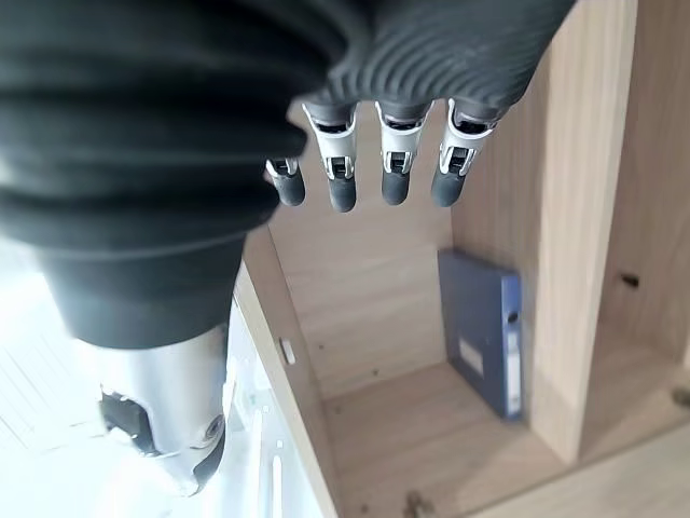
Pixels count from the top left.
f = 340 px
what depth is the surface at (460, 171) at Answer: 6.7 in.
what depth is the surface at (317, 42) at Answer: 2.3 in.
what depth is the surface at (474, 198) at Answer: 22.3 in.
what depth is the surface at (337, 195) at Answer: 7.7 in.
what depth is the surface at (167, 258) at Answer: 2.2 in.
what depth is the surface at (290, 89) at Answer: 2.4 in.
